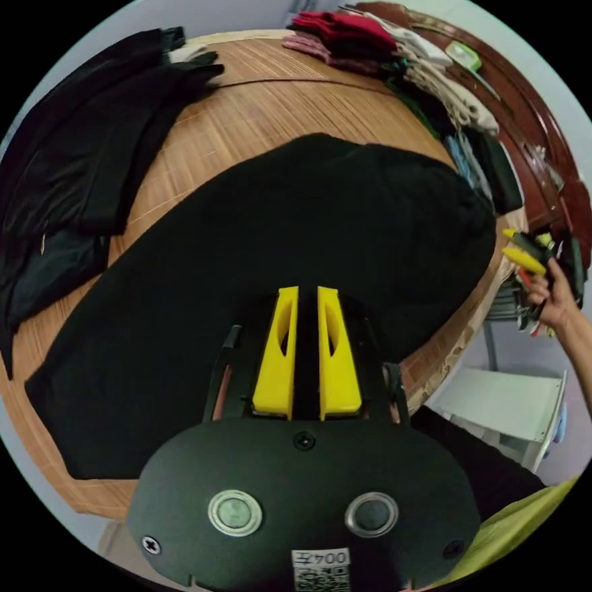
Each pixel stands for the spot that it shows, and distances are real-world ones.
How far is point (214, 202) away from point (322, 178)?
154 millimeters.
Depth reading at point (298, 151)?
241 millimeters.
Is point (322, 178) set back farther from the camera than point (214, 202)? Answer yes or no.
Yes.
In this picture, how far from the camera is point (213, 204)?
207 millimeters.
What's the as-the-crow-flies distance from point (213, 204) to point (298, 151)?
155 millimeters.
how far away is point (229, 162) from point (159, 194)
130 millimeters.
